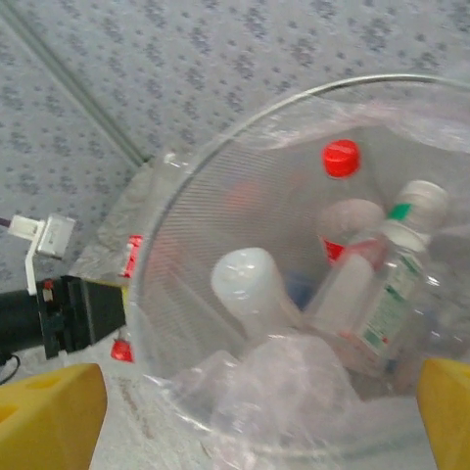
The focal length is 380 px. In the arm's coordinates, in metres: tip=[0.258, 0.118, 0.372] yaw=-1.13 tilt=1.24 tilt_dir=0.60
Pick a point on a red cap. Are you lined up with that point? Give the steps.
Red cap: at (342, 154)
Where the gripper would land if lowered straight down: (341, 448)
Offset right in the picture ≈ 0.026 m
Offset up in the picture ≈ 0.213 m
Picture right, in the arm's axes = (cos(yaw), sin(yaw)) = (cos(-1.13), sin(-1.13)) = (0.427, -0.904)
Picture up, in the arm's axes = (-sin(yaw), cos(yaw)) = (0.904, 0.427)
Move = offset right · picture right + offset up · picture up = 0.026 · (0.427, -0.904) + 0.213 · (0.904, 0.427) = (0.204, 0.067) m
Goal = tip + move = (0.258, 0.118) + (0.204, 0.067) = (0.462, 0.185) m
Distance to move = √(0.204² + 0.067²) = 0.215 m
Lined up (within 0.02 m)? 0.215 ≥ 0.02, so no
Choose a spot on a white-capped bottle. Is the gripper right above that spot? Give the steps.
White-capped bottle: at (247, 279)
Where the gripper would land if lowered straight down: (341, 448)
Offset right in the picture ≈ -0.074 m
Offset up in the picture ≈ 0.146 m
Picture right, in the arm's axes = (cos(yaw), sin(yaw)) = (cos(-1.13), sin(-1.13)) = (0.427, -0.904)
Picture up, in the arm's axes = (-sin(yaw), cos(yaw)) = (0.904, 0.427)
Move = offset right · picture right + offset up · picture up = -0.074 · (0.427, -0.904) + 0.146 · (0.904, 0.427) = (0.100, 0.129) m
Goal = tip + move = (0.258, 0.118) + (0.100, 0.129) = (0.358, 0.247) m
Distance to move = √(0.100² + 0.129²) = 0.163 m
Lined up (within 0.02 m)? 0.163 ≥ 0.02, so no
